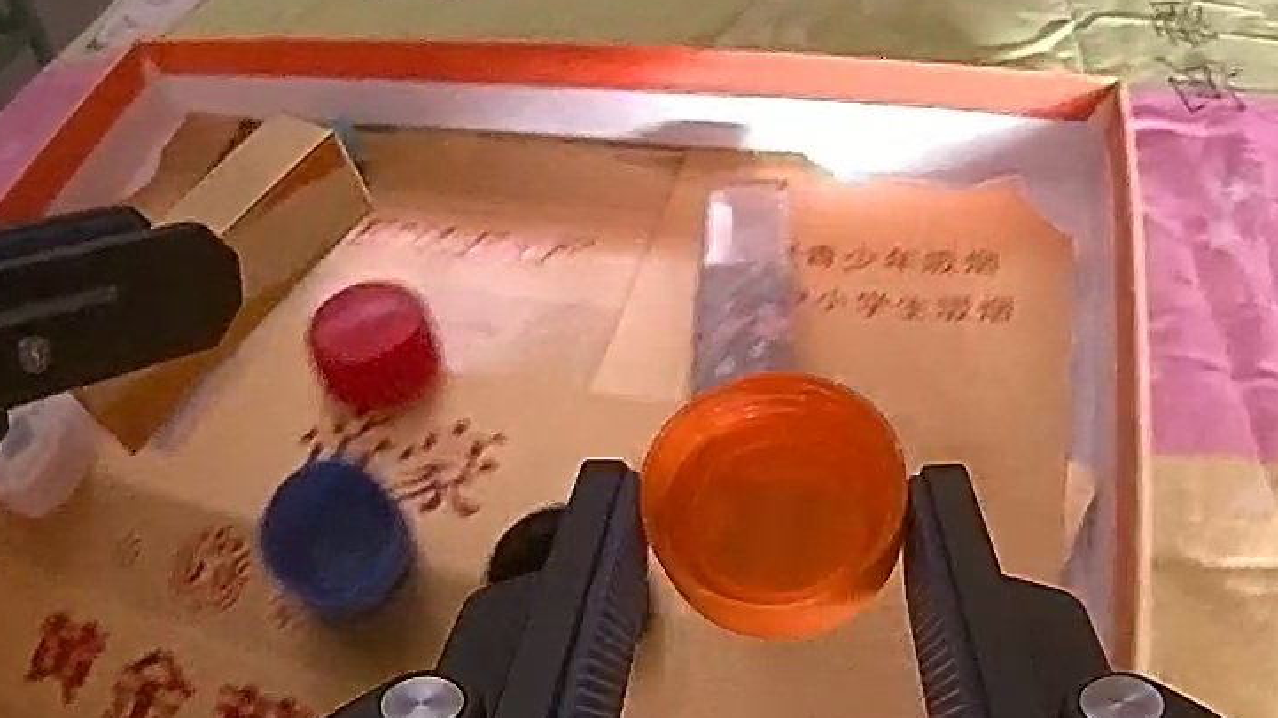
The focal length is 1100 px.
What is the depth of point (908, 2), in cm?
34.2
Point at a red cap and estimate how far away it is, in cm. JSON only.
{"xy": [374, 344], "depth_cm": 22.8}
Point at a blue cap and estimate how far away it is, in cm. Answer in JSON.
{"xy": [335, 536], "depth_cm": 19.4}
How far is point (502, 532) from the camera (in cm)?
20.8
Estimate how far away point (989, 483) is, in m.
0.211
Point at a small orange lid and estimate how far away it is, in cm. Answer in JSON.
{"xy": [768, 497], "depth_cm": 12.0}
